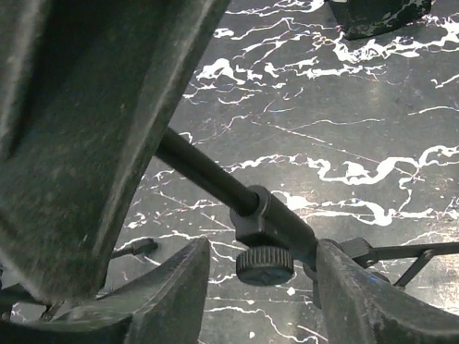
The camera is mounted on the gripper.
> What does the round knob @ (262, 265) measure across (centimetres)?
2.2
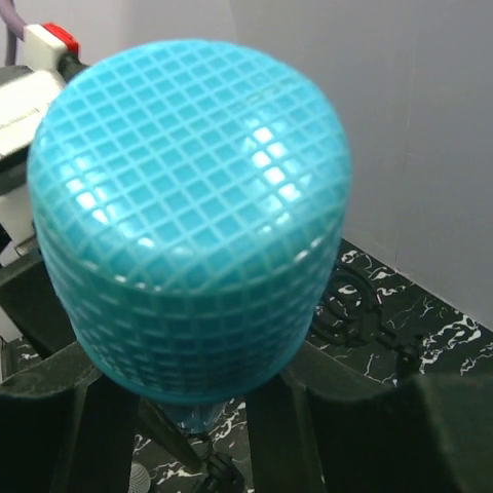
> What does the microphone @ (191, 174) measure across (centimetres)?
5.2
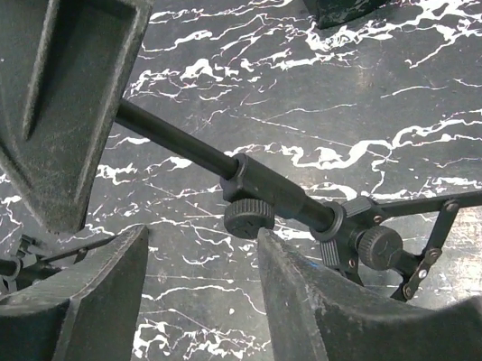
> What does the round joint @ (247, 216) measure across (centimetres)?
2.3
